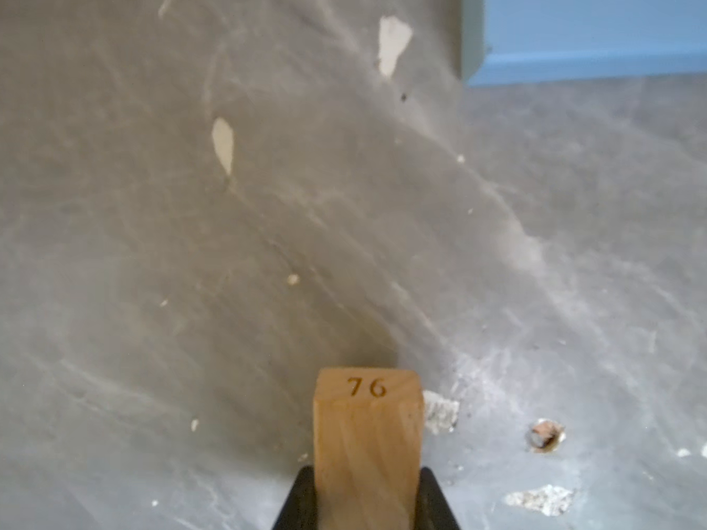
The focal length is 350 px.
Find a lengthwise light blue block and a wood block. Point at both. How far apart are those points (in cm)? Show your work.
Lengthwise light blue block: at (539, 32), depth ≈ 6.6 cm
Wood block: at (368, 401), depth ≈ 7.3 cm
Offset in the image plane ≈ 7.4 cm
Depth offset = 7.3 - 6.6 = 0.7 cm
Straight-line distance = sqrt(offset in the image plane^2 + depth offset^2) = sqrt(7.4^2 + 0.7^2) = 7.4 cm
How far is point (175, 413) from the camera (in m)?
0.10
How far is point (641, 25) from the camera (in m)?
0.07
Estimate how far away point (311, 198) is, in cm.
8.7
